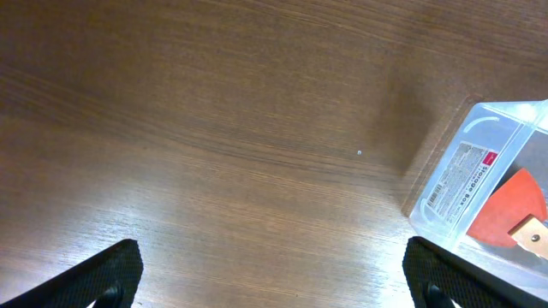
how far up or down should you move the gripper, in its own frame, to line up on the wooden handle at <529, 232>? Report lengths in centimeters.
down 15.2
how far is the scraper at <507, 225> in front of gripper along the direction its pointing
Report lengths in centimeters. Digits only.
18.8
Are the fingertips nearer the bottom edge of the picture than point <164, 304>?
nope
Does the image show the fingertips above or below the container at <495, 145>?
below
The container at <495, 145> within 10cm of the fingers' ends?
nope
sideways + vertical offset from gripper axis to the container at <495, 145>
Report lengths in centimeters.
right 20.2 / down 3.0
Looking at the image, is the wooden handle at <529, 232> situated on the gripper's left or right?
right
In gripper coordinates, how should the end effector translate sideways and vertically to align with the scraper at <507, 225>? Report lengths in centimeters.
right 27.8 / down 14.9
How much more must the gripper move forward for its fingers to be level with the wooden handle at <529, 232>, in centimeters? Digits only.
18.1
